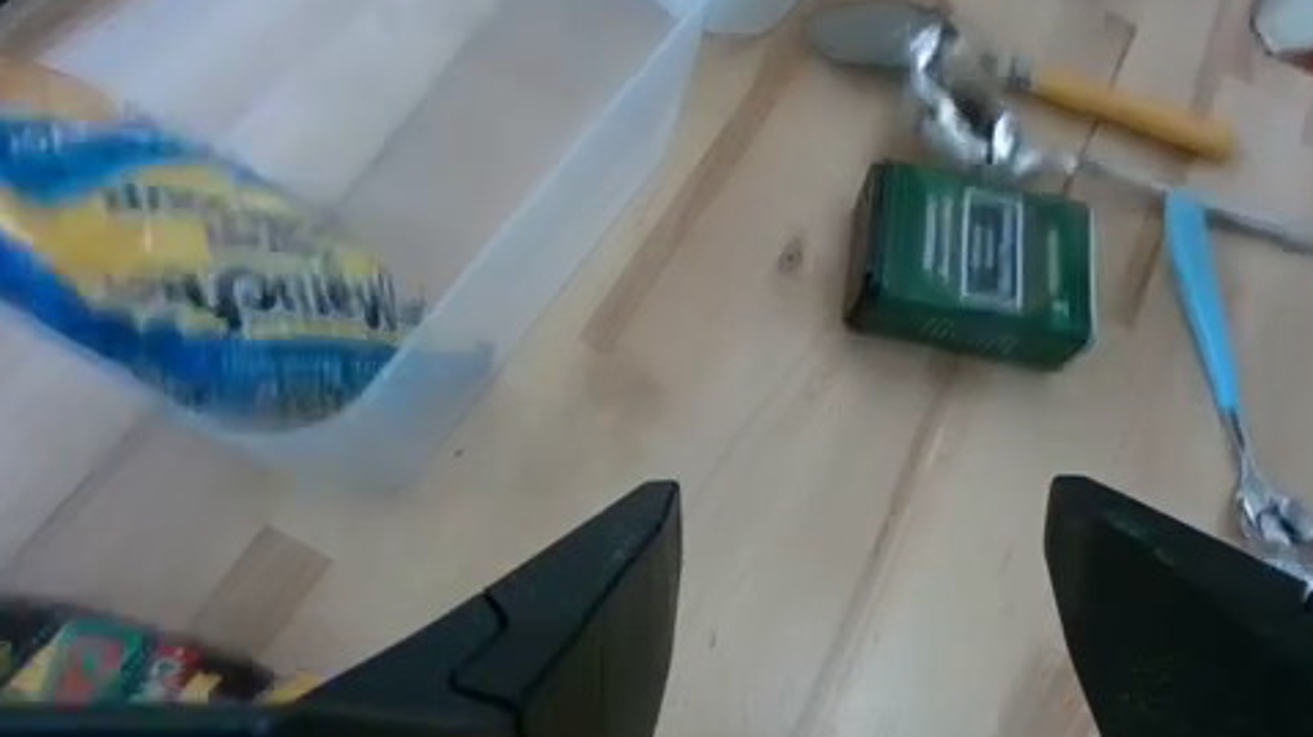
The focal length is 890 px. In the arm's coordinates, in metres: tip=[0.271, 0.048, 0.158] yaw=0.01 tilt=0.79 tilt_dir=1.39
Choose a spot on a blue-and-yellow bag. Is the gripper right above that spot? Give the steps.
Blue-and-yellow bag: pixel (163, 269)
Going straight down, the gripper lands at: (715, 659)
Offset right in the picture ≈ -0.130 m
Offset up in the picture ≈ 0.066 m
Picture right, in the arm's axes = (cos(yaw), sin(yaw)) = (cos(0.01), sin(0.01)) = (1.000, 0.010)
Picture up, in the arm's axes = (-sin(yaw), cos(yaw)) = (-0.010, 1.000)
Move = offset right · picture right + offset up · picture up = -0.130 · (1.000, 0.010) + 0.066 · (-0.010, 1.000) = (-0.131, 0.065) m
Target = tip + move = (0.271, 0.048) + (-0.131, 0.065) = (0.140, 0.113) m
Distance to move = √((-0.131)² + 0.065²) = 0.146 m
Lined up (within 0.02 m)? 0.146 ≥ 0.02, so no
